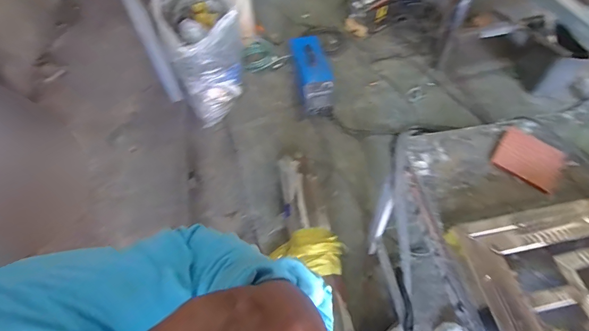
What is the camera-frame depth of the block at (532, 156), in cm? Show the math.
Opposite edges: (496, 143), (561, 178)
True size parallel to the image plane: about 17.9 cm
Size in pixels = sqrt((561 - 496)^2 + (178 - 143)^2) = 74 px
Focal length: about 330 px
Distance = focal length * true size / size in pixels = 330 * 17.9 / 74 = 79.8 cm
